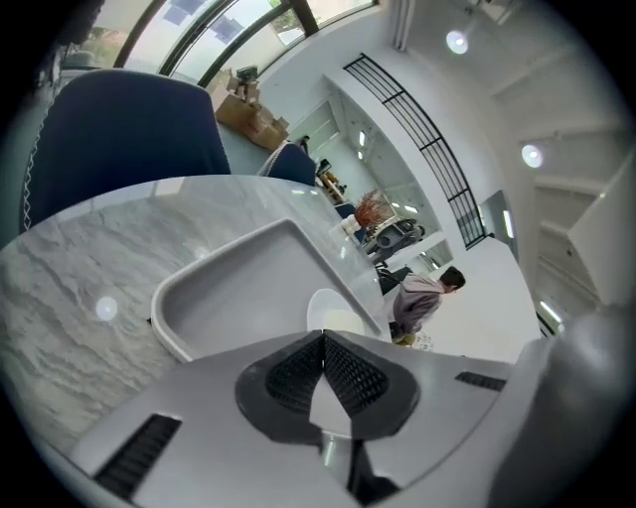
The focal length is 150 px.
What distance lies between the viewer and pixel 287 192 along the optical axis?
16.11 inches

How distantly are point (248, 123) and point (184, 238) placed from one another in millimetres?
3295

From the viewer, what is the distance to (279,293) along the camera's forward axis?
0.603 ft

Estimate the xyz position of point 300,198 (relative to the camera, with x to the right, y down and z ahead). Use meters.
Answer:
(-0.064, -0.184, 0.466)

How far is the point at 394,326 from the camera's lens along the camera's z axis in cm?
112.9

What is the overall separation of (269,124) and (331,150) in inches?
131.91

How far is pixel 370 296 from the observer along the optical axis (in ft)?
1.705

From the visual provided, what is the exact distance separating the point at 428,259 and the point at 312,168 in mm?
4860

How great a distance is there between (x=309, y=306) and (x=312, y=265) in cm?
8.8

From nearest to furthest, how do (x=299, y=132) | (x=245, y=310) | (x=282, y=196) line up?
(x=245, y=310)
(x=282, y=196)
(x=299, y=132)

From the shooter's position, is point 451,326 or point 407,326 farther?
point 451,326

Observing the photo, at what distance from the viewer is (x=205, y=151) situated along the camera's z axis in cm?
21.1

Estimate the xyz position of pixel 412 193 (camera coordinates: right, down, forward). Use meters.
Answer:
(2.642, -1.768, 3.735)

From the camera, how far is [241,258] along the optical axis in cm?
15.8

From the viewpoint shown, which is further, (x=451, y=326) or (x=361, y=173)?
(x=361, y=173)

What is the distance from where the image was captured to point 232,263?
143 millimetres

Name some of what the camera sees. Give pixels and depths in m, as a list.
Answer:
- tray (199, 288): 0.103 m
- plate (323, 309): 0.231 m

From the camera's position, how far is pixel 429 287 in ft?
3.426
